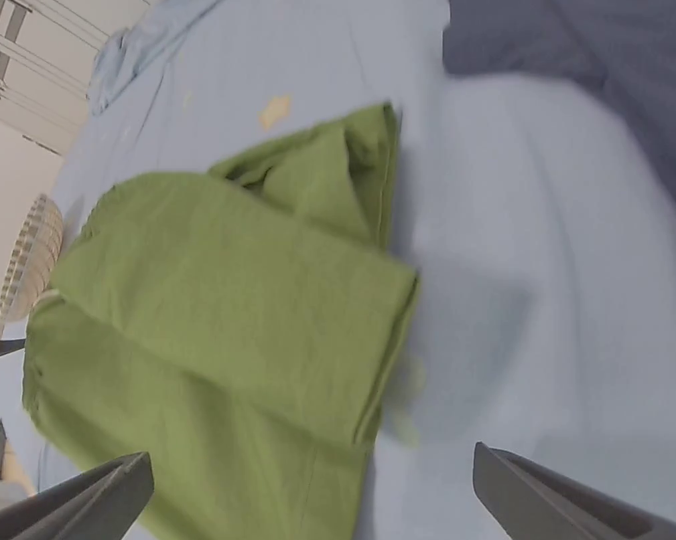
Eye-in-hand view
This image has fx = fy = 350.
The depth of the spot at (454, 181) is 15.9 cm.
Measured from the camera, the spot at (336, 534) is 11.9 cm away.
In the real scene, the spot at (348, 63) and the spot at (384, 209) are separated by 14.7 cm, point to point.
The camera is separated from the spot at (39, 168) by 221.7 cm.
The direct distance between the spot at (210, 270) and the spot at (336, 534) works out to 13.9 cm.
